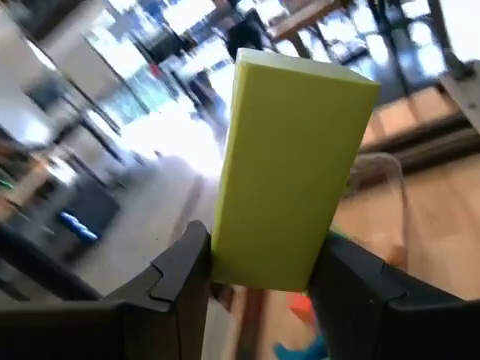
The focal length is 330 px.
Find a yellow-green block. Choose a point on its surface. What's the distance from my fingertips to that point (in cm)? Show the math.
Where the fingertips would meet: pixel (255, 240), depth ≈ 11.0 cm
Yellow-green block: pixel (303, 103), depth ≈ 7.4 cm
Ahead = object depth - fingertip depth = 7.4 - 11.0 = -3.6 cm
Right of the fingertips ≈ 0.8 cm
Down from the fingertips ≈ -3.7 cm
Distance = √(ahead² + right² + down²) = √((-3.6)² + 0.8² + (-3.7)²) = 5.2 cm
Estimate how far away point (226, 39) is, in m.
3.471
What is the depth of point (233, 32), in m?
3.416
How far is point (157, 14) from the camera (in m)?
3.740
